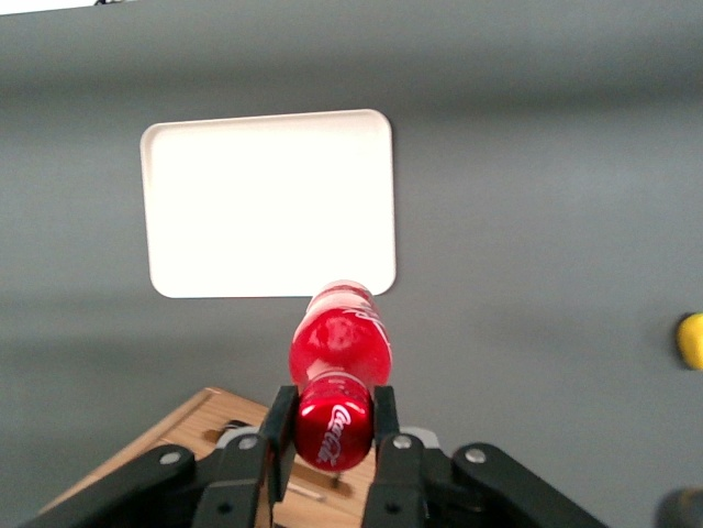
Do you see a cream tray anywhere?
Yep
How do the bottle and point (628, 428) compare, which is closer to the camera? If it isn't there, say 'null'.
I'd say the bottle.
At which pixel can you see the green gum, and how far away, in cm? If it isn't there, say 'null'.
null
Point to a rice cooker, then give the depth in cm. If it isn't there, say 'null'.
null
